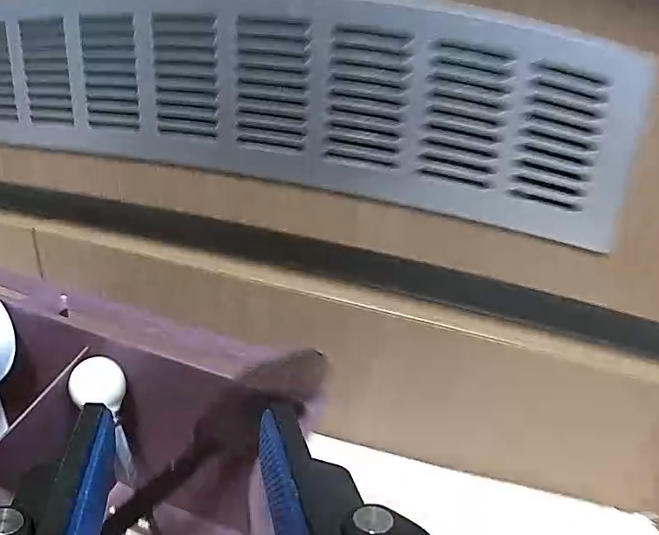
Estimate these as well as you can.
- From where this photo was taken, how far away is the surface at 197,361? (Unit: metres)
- About 0.182 m.
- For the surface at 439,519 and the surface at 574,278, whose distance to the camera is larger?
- The surface at 439,519.
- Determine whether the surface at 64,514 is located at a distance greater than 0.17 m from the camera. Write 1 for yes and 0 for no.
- 0
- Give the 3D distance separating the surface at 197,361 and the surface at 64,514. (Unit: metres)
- About 0.114 m.
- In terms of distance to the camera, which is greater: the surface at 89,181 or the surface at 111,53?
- The surface at 89,181.
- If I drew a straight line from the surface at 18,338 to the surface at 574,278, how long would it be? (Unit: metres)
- About 0.238 m.
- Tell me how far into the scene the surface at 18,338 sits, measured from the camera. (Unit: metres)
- About 0.200 m.
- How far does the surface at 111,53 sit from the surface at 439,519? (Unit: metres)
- About 0.271 m.
